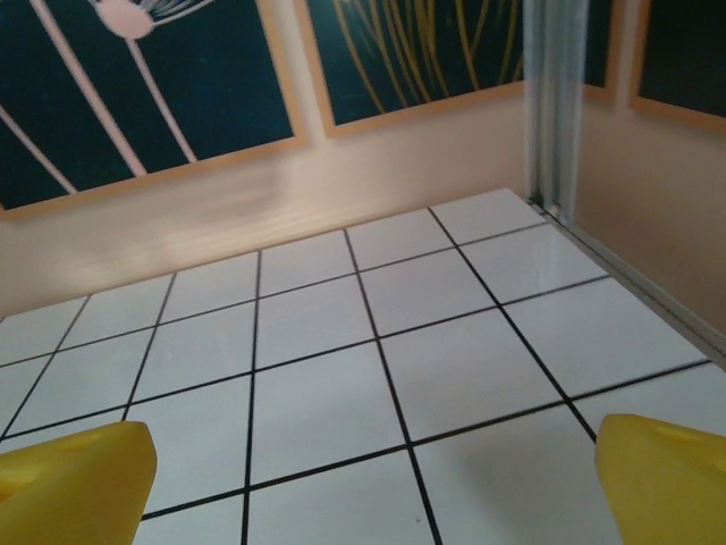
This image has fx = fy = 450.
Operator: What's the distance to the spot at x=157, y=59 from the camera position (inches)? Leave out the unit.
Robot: 16.2
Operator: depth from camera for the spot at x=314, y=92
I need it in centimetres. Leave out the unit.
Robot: 44.8
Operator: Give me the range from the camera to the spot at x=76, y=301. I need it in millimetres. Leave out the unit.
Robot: 500
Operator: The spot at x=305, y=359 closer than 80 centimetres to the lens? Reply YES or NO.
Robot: YES.
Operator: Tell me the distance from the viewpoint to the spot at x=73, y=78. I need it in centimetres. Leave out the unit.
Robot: 40.7
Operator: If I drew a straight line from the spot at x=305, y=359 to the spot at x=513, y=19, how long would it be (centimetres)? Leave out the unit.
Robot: 38.6
